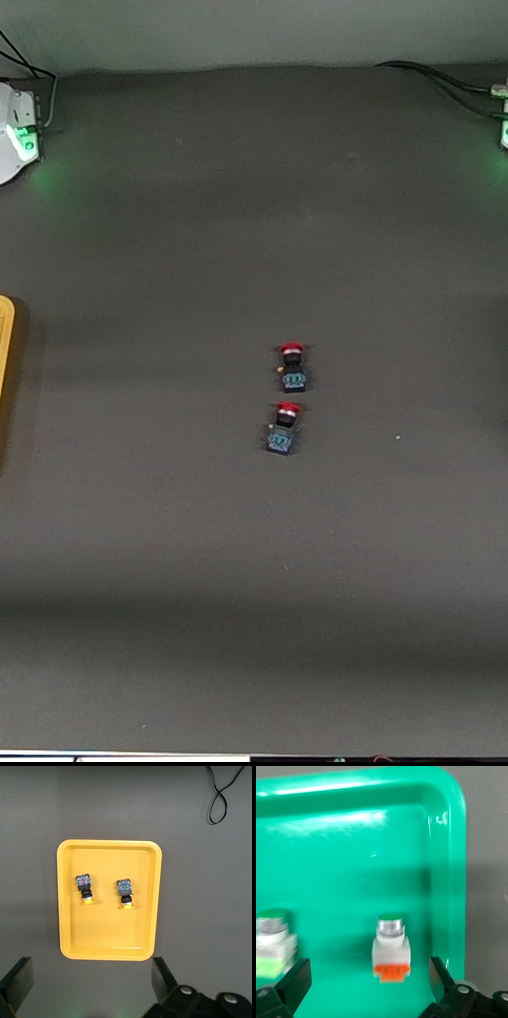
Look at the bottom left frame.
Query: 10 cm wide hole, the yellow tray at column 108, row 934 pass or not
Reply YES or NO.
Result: NO
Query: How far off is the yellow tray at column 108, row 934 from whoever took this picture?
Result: 59.5 cm
